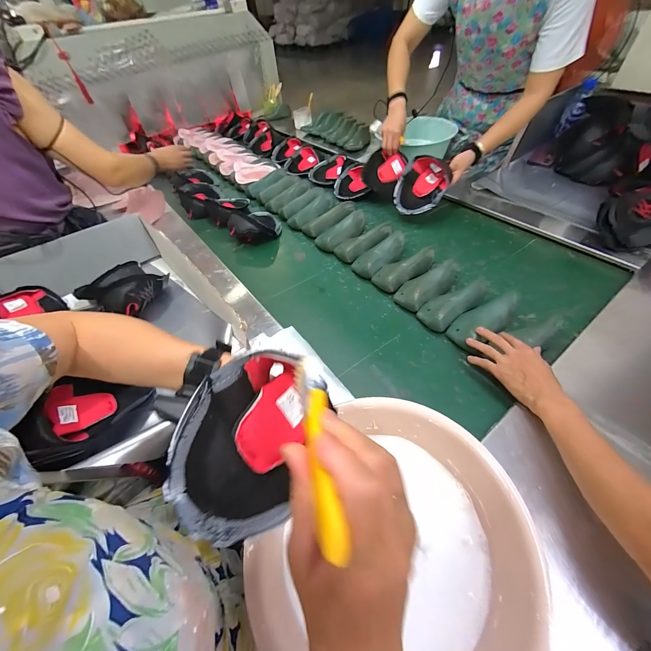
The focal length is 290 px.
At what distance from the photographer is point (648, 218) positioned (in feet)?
2.501

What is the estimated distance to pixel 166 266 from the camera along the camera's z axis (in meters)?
0.914

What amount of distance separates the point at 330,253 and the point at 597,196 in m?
0.908

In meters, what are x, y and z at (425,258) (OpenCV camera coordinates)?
(0.269, -0.179, 0.779)

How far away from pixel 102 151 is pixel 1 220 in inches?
12.04

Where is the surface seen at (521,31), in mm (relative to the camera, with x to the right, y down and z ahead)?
(549, -823, 809)

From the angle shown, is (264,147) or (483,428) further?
(264,147)

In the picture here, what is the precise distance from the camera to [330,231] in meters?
0.913

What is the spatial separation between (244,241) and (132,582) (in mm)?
877

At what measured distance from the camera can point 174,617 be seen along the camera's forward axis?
8.68 inches

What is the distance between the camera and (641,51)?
3.372ft

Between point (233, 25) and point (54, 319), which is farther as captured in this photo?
point (233, 25)

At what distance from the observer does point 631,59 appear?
1048 mm

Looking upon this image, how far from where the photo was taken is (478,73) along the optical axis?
0.976 meters

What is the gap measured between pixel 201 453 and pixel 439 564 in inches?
13.59

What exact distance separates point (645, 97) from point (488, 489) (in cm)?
151.1

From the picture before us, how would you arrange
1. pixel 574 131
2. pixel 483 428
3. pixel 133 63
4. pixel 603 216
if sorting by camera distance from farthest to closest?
pixel 133 63 → pixel 574 131 → pixel 603 216 → pixel 483 428

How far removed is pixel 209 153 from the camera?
1.452 m

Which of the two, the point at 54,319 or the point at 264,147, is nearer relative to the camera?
the point at 54,319

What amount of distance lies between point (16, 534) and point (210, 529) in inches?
4.57

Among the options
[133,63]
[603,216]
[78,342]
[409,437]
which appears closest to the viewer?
[78,342]

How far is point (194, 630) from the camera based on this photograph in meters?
0.233

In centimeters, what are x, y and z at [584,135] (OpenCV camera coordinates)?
(90.3, -66.1, 100.6)
